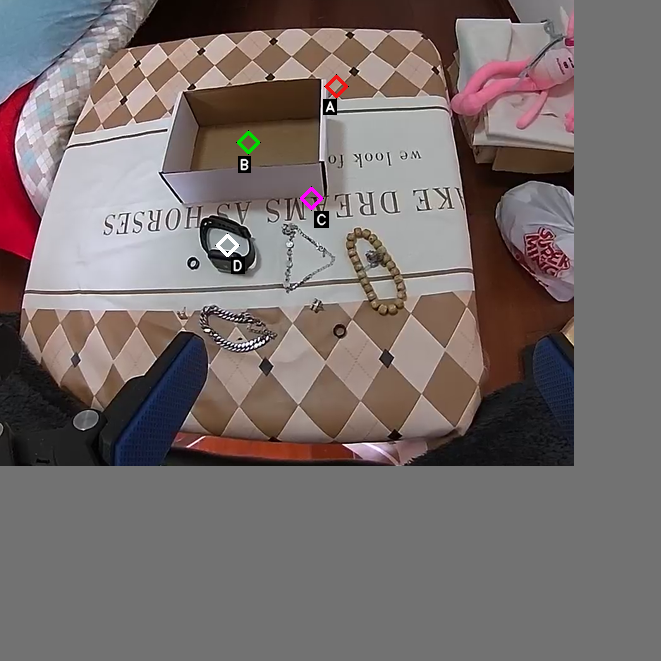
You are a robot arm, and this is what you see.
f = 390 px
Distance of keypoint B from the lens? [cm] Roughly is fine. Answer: 49
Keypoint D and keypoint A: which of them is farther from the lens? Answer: keypoint A
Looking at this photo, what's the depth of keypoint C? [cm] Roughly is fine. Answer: 44
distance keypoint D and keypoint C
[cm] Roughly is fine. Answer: 11
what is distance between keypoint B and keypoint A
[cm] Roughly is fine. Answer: 15
